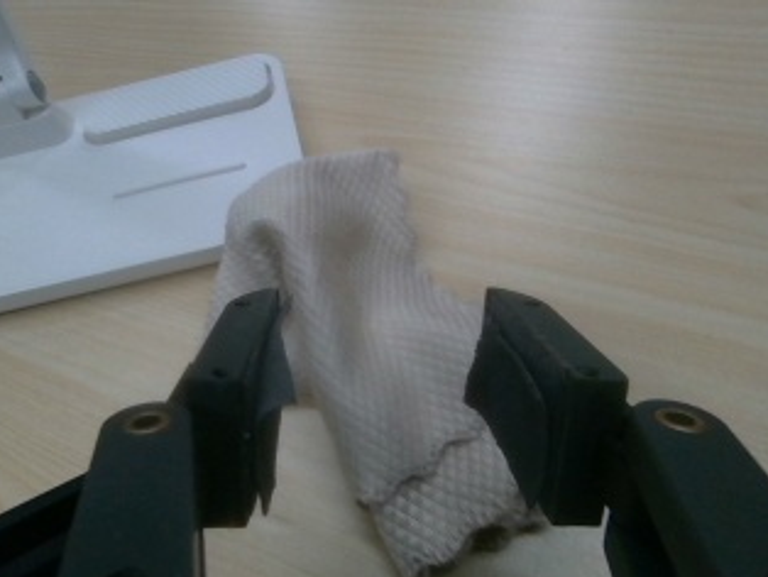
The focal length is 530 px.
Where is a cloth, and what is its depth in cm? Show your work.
Location: (380, 331)
Endpoints: (267, 176), (471, 538)
Size in pixels = √((471 - 267)² + (538 - 176)²) = 416 px
Actual size ≈ 11.9 cm
Distance from the camera = focal length · actual size / size in pixels = 530 · 11.9 / 416 = 15.2 cm
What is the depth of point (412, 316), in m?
0.170
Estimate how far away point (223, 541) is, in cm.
14.3
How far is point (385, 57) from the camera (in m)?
0.282
